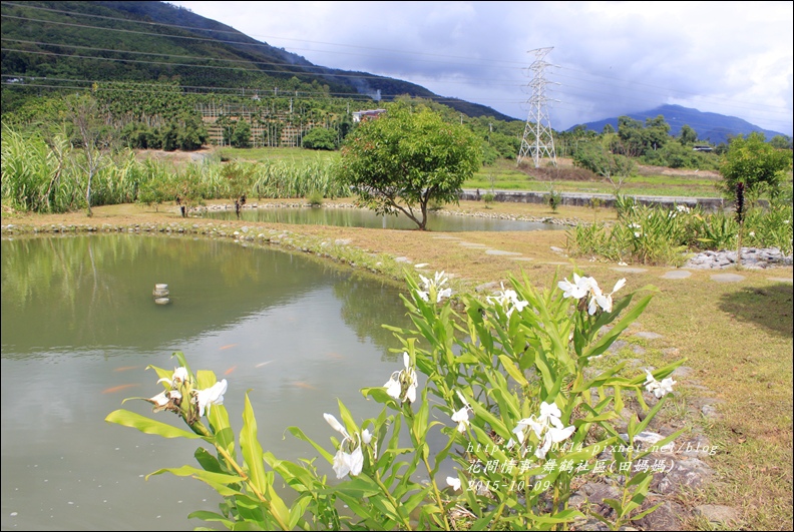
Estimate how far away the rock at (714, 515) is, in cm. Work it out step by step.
Endpoints: (694, 511), (739, 516)
Actual size ~ 15.8 cm
Size in the image = sqrt((739 - 694)**2 + (516 - 511)**2) = 45 px
Focal length ~ 570 px
Distance from the camera = focal length * actual size / size in the image = 570 * 15.8 / 45 = 200.1 cm
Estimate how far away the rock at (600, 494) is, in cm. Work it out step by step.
Endpoints: (581, 490), (619, 491)
Actual size ~ 15.1 cm
Size in the image = sqrt((619 - 581)**2 + (491 - 490)**2) = 38 px
Distance from the camera = focal length * actual size / size in the image = 570 * 15.1 / 38 = 226.5 cm
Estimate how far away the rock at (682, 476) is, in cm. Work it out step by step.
Endpoints: (654, 476), (713, 474)
Actual size ~ 23.5 cm
Size in the image = sqrt((713 - 654)**2 + (476 - 474)**2) = 59 px
Distance from the camera = focal length * actual size / size in the image = 570 * 23.5 / 59 = 227.0 cm
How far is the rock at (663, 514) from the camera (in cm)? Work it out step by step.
Endpoints: (633, 522), (683, 522)
Actual size ~ 17.6 cm
Size in the image = 683 - 633 = 50 px
Distance from the camera = focal length * actual size / size in the image = 570 * 17.6 / 50 = 200.6 cm
